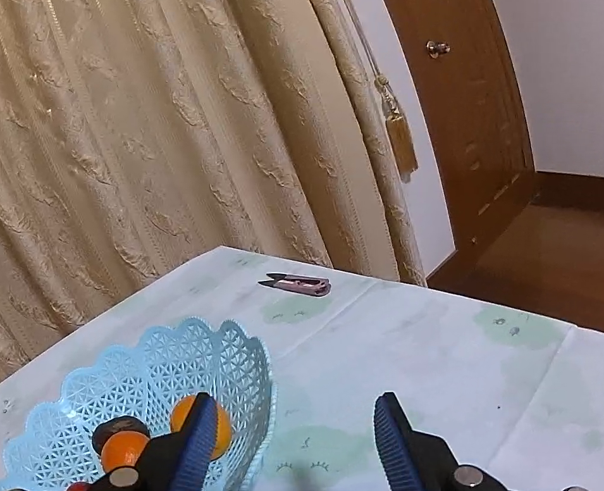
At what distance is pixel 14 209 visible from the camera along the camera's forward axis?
507 millimetres

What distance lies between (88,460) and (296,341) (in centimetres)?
19.0

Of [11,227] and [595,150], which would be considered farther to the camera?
[595,150]

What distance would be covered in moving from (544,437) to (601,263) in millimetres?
1693

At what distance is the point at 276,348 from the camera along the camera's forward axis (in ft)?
0.987

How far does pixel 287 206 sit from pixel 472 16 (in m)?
1.523

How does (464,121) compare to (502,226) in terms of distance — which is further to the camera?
(502,226)

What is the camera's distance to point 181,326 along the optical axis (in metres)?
0.272

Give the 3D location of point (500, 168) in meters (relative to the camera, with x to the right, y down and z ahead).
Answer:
(0.978, -0.412, 1.737)

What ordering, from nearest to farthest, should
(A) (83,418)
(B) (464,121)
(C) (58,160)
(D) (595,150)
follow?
(A) (83,418)
(C) (58,160)
(B) (464,121)
(D) (595,150)

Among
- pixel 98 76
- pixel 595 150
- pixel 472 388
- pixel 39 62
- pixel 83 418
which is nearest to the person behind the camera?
pixel 472 388

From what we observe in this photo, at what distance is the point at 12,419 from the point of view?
327 millimetres

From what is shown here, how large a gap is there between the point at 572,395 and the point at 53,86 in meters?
0.758

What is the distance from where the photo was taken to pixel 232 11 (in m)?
0.779

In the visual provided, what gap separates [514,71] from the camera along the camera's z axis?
1.828 m

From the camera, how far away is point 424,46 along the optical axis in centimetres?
131.7

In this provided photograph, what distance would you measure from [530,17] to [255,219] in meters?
1.954

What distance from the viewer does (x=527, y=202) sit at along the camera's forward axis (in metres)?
1.980

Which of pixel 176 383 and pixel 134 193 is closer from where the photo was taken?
pixel 176 383

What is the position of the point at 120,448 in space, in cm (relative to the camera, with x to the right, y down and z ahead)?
(-10.7, 11.5, 18.7)

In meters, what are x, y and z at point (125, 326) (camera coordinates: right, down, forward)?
(-0.221, 0.096, 0.444)

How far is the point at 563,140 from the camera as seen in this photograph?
1.788m

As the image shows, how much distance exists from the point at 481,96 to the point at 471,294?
92.1 centimetres
